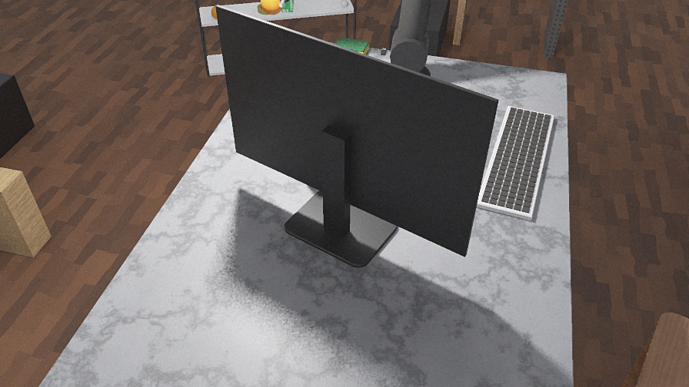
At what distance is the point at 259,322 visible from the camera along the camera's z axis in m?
1.219

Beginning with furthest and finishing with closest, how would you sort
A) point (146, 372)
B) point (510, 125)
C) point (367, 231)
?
point (510, 125), point (367, 231), point (146, 372)

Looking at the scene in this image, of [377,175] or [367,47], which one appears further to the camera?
[367,47]

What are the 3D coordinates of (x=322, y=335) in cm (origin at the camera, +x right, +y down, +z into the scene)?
(-4.2, 27.4, 119.7)

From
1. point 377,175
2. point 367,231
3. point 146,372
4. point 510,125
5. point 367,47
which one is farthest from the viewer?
point 367,47

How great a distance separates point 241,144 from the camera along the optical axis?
1.440 meters

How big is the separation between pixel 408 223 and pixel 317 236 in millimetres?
223

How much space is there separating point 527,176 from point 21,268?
203.3 centimetres

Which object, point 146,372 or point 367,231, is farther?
point 367,231

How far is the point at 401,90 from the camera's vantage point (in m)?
1.078

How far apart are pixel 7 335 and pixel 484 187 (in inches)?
71.78

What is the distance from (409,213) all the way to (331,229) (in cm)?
21.3

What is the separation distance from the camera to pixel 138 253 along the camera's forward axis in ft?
4.433

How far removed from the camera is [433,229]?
48.69 inches

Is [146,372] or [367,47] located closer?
[146,372]

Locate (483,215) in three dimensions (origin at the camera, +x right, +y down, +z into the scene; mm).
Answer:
(324, 51, 1446)

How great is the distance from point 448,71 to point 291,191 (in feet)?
2.359

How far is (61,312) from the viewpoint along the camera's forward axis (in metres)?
2.338

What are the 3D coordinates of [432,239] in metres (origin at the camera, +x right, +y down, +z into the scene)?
(0.178, 0.092, 1.254)

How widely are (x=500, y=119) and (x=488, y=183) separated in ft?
0.994

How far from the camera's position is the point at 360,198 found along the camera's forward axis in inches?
51.54

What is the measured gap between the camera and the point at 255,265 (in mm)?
1327

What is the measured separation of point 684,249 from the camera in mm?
2601
